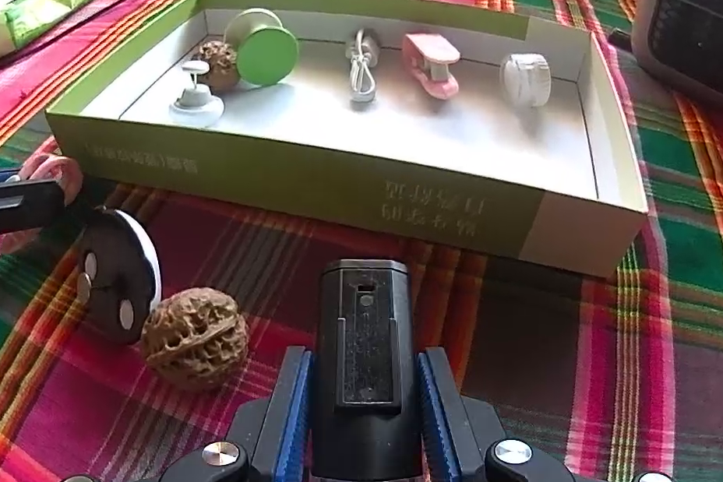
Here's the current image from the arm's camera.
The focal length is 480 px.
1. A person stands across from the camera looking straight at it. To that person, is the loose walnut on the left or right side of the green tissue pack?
left
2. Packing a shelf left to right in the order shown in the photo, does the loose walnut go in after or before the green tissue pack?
after
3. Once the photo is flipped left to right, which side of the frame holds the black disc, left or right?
right
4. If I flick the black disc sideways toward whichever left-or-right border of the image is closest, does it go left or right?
left
